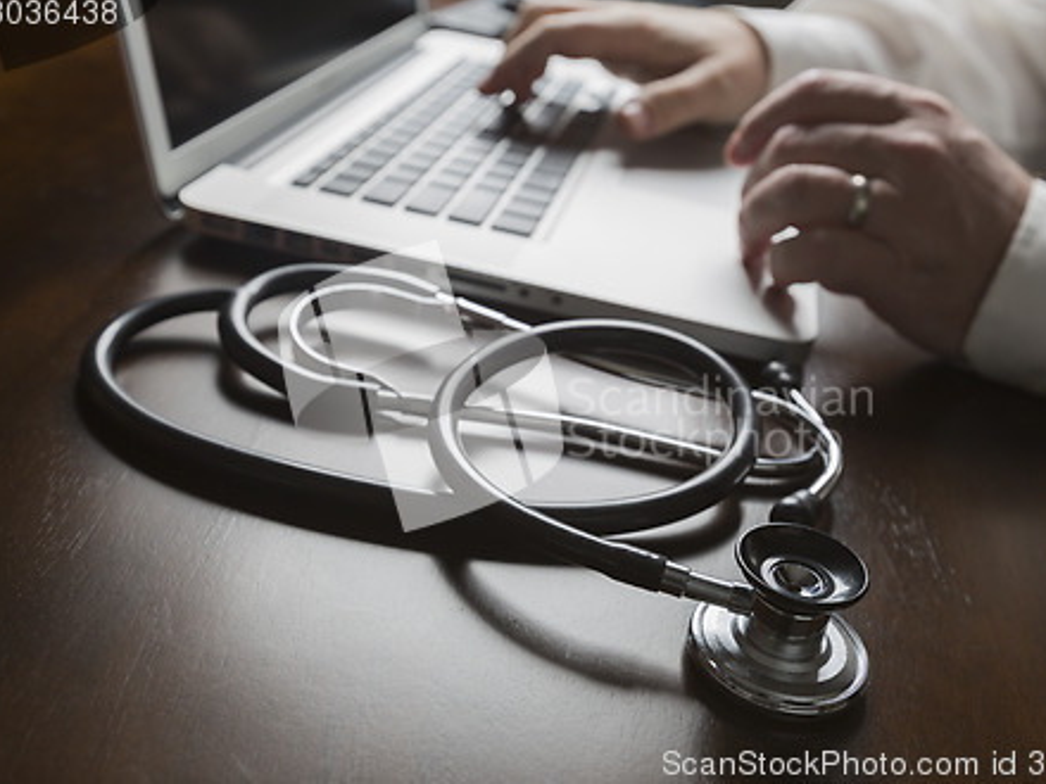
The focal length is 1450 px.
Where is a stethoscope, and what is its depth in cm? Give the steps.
Pixel: (723, 628)
Edge pixels: (153, 300), (866, 585)
Span in the image = sqrt((866 - 153)**2 + (585 - 300)**2) = 768 px
Physical span ~ 23.7 cm
Depth = focal length * physical span / span in the image = 1450 * 23.7 / 768 = 44.7 cm
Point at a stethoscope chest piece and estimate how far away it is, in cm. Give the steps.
Pixel: (788, 626)
Edge pixels: (773, 713), (807, 528)
Span in the image = sqrt((807 - 773)**2 + (713 - 528)**2) = 188 px
Physical span ~ 5.5 cm
Depth = focal length * physical span / span in the image = 1450 * 5.5 / 188 = 42.4 cm
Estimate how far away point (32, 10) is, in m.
0.631
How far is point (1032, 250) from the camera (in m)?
0.570
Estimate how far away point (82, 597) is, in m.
0.418
